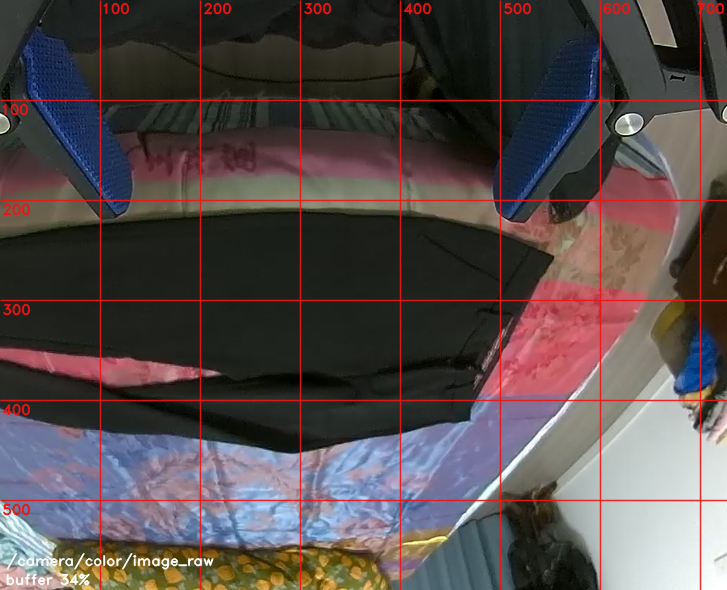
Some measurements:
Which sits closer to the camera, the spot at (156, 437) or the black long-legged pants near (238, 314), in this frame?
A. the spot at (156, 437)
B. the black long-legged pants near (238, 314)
B
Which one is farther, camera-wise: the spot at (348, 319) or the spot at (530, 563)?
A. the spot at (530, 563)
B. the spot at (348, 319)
A
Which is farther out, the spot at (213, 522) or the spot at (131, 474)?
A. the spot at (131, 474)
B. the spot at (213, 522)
B
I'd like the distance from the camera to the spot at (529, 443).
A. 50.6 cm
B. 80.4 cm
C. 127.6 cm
B
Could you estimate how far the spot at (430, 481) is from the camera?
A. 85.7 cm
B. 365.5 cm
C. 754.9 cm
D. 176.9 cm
A
